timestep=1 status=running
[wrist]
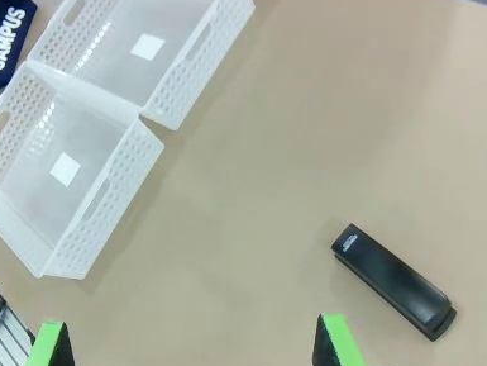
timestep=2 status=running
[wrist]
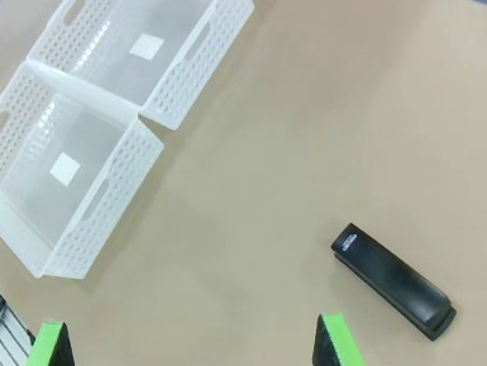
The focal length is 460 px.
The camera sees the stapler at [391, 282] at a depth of 35.0 centimeters.
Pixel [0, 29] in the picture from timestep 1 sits 76.3 centimeters from the camera.
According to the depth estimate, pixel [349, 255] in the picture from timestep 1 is 37.2 centimeters from the camera.
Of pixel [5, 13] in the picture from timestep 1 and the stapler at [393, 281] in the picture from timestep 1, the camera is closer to the stapler at [393, 281] in the picture from timestep 1.
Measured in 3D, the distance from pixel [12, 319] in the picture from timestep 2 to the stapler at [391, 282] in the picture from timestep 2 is 68.5 centimeters.
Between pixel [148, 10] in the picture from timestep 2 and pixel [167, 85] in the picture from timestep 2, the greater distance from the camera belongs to pixel [148, 10] in the picture from timestep 2.
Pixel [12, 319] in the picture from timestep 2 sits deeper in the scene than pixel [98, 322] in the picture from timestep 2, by 24.5 centimeters.
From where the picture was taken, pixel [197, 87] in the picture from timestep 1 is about 53.9 centimeters away.
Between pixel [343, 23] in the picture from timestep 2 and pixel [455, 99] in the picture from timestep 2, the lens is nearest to pixel [455, 99] in the picture from timestep 2.
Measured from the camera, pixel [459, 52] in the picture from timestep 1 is 43.1 centimeters away.
